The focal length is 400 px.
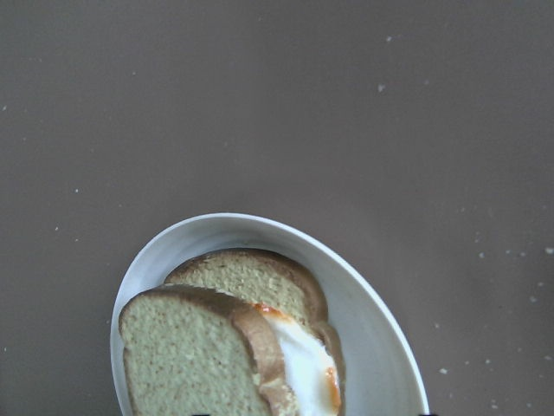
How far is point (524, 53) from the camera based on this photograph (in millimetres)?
166

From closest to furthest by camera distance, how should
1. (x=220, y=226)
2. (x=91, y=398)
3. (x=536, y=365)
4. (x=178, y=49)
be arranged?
(x=536, y=365) → (x=220, y=226) → (x=178, y=49) → (x=91, y=398)

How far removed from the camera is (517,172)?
17.3cm

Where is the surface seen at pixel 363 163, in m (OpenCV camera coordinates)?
(0.043, -0.022, 0.203)

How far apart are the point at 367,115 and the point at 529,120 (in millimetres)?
69

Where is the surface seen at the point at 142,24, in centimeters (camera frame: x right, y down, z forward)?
(-8.8, -11.8, 25.9)

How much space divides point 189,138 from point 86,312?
17.2cm

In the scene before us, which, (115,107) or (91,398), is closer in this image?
(115,107)

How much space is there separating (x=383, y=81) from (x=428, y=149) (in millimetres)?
39

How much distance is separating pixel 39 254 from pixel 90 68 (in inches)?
6.45

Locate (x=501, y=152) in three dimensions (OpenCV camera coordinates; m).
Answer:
(0.097, -0.024, 0.174)

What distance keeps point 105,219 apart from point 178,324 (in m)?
0.130

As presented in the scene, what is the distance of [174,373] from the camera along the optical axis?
0.210m

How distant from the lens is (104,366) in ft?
1.033

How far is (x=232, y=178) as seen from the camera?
24.0cm

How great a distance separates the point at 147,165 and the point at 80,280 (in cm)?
12.0

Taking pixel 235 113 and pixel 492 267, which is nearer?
pixel 492 267

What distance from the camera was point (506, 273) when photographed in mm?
179

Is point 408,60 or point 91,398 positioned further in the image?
point 91,398

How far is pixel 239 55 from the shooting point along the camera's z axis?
0.750 ft

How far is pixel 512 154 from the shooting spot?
173 mm

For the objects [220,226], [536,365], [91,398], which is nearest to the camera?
[536,365]

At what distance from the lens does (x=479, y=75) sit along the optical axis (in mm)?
175
